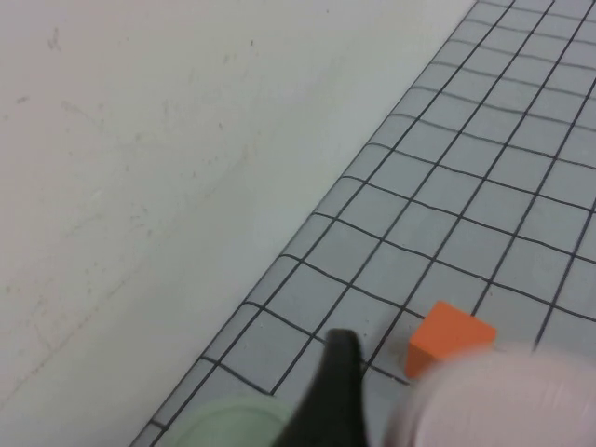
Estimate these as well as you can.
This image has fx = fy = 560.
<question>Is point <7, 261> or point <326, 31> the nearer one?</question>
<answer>Point <7, 261>, by the look of it.</answer>
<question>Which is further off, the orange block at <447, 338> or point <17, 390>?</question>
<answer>That's the orange block at <447, 338>.</answer>
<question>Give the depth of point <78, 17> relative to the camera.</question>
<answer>It's 22.5 centimetres away.</answer>
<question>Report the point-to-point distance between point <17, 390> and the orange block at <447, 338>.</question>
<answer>The distance is about 23.5 centimetres.</answer>
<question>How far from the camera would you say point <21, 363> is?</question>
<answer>That's 25.9 centimetres.</answer>
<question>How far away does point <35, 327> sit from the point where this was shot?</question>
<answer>I'd say 25.8 centimetres.</answer>
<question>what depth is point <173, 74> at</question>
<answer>That's 28.0 centimetres.</answer>
